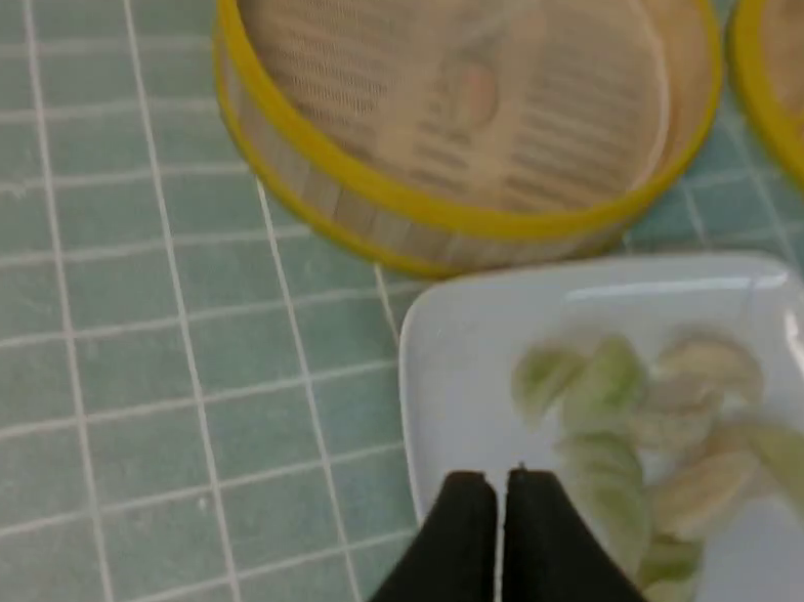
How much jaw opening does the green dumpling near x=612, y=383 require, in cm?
roughly 3.2 cm
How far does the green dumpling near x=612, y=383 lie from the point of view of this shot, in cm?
roughly 42.9 cm
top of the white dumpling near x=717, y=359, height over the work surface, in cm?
roughly 2.6 cm
